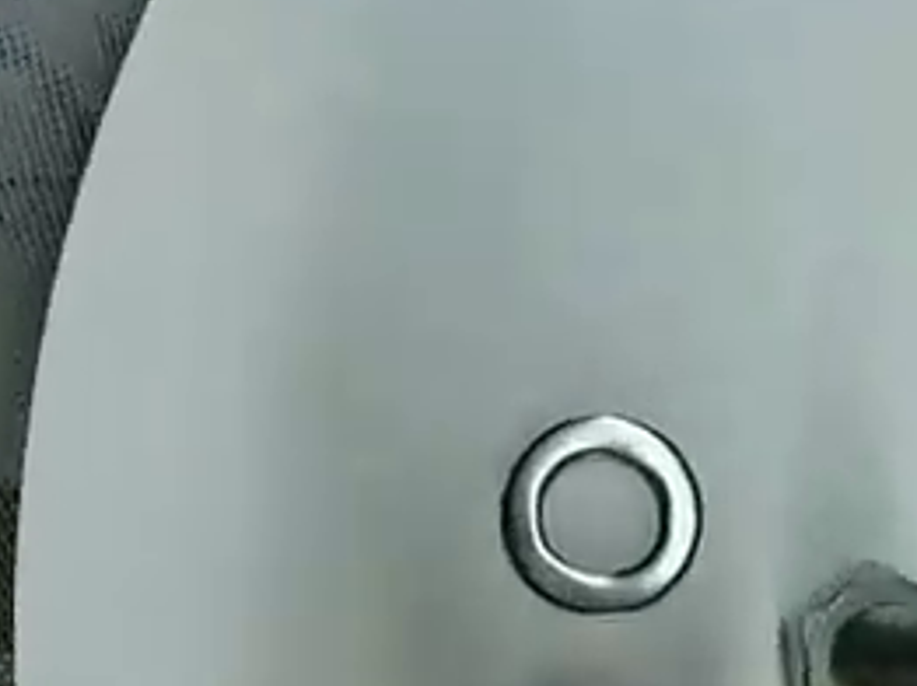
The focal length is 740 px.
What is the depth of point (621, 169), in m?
0.152
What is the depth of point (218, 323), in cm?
14.7
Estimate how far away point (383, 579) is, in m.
0.135
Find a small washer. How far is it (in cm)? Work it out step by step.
Position in the image: (621, 439)
Endpoints: (502, 512), (701, 512)
Span in pixels = 701 - 502 = 199 px
True span: about 3.7 cm
Distance = focal length * true span / span in pixels = 740 * 3.7 / 199 = 13.8 cm
